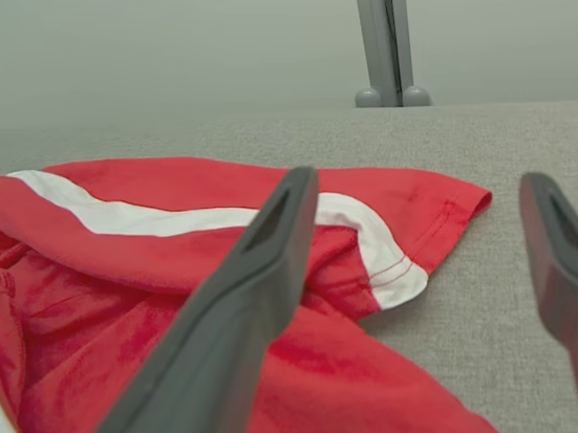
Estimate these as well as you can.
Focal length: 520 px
point (116,256) camera depth (cm) = 27
depth of point (153,258) (cm) = 27
more distant of point (391,93) / point (525,344) = point (391,93)
distance camera to point (413,241) (cm) = 27
closest to lens, point (257,61) or point (80,414) = point (80,414)
range point (391,93) to point (525,344) (cm) = 56
point (257,61) → point (153,258) length (cm) = 54
